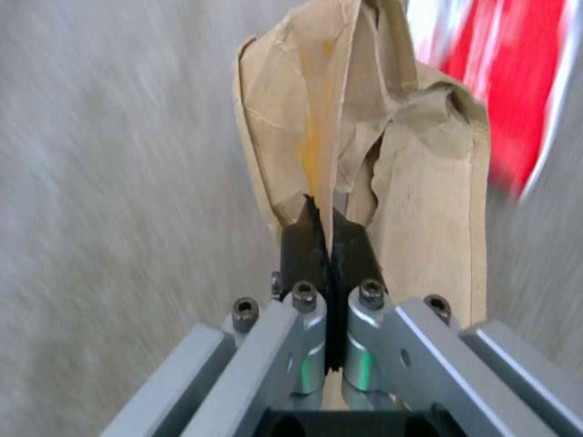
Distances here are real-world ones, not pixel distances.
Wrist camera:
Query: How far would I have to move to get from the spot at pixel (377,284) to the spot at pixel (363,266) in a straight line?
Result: That's roughly 12mm.
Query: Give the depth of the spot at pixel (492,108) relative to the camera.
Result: Looks like 179mm.
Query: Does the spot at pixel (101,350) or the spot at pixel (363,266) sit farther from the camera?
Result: It would be the spot at pixel (101,350).
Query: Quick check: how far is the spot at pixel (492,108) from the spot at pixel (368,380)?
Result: Approximately 156mm.
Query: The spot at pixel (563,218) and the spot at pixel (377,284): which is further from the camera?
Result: The spot at pixel (563,218) lies farther out.
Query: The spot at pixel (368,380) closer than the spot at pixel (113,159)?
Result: yes
